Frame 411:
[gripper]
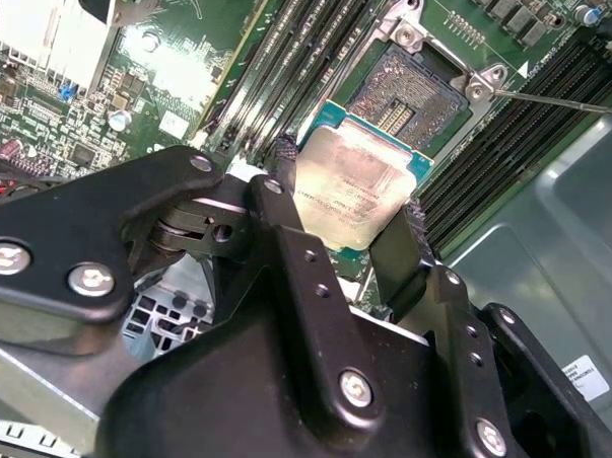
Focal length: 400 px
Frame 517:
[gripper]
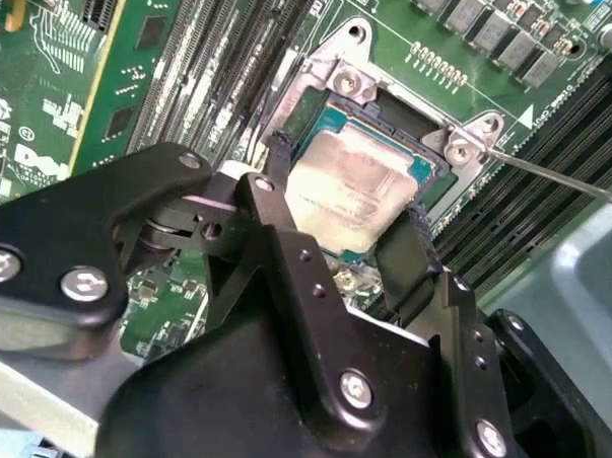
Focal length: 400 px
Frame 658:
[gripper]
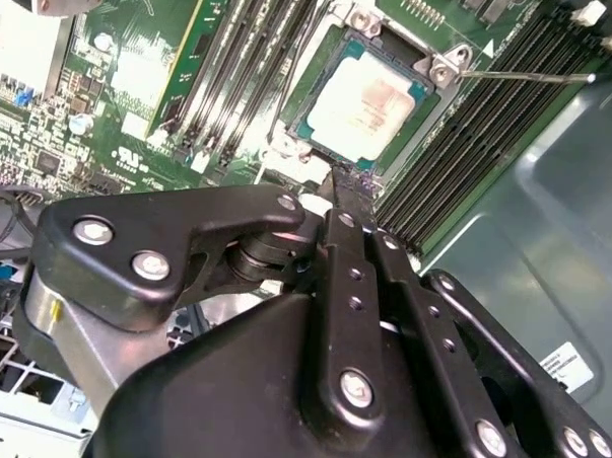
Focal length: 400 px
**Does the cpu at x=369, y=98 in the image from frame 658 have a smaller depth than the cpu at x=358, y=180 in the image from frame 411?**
no

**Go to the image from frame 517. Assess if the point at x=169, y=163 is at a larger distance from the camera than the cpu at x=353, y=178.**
no

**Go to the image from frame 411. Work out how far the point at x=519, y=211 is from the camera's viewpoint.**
0.230 metres

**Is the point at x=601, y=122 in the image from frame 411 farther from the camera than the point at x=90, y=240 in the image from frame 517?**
yes

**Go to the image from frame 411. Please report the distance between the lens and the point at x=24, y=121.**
0.215 metres

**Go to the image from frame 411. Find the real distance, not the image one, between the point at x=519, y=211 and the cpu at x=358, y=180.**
0.139 metres

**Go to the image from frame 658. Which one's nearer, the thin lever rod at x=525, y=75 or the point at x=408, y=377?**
the point at x=408, y=377

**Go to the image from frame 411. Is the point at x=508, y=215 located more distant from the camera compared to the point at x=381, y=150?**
yes

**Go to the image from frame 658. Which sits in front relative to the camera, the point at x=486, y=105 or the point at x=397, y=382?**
the point at x=397, y=382

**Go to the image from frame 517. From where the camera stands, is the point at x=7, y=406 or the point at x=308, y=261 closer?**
the point at x=7, y=406

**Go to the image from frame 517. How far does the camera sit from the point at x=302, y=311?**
0.070 metres

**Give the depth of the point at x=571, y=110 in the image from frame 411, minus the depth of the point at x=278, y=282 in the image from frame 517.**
0.125 metres

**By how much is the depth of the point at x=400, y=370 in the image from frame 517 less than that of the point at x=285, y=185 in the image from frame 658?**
0.150 metres

